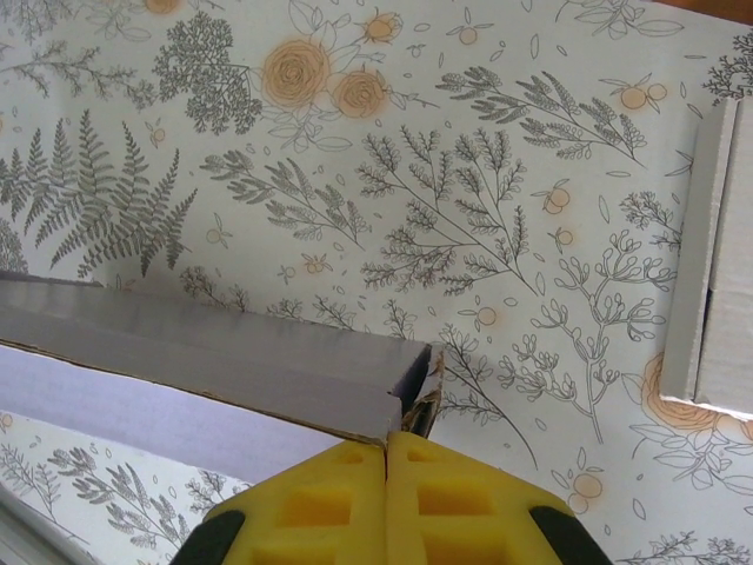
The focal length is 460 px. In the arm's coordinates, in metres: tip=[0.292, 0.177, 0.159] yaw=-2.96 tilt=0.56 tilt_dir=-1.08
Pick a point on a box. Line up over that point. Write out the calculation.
Box: pixel (710, 334)
Going straight down, the gripper lands at: (436, 375)
Error right in the image ≈ 0.114 m
Error up in the image ≈ 0.020 m
Image right, in the arm's axes = (cos(yaw), sin(yaw)) = (cos(-2.96), sin(-2.96)) = (-0.984, -0.181)
Image up, in the arm's axes = (-sin(yaw), cos(yaw)) = (0.181, -0.984)
Move = error right · image right + error up · image up = 0.114 · (-0.984, -0.181) + 0.020 · (0.181, -0.984) = (-0.109, -0.040) m
New position = tip + move = (0.292, 0.177) + (-0.109, -0.040) = (0.183, 0.137) m
Distance to move = √((-0.109)² + (-0.040)²) = 0.116 m
Lined up to begin with (within 0.02 m)? 0.116 ≥ 0.02, so no
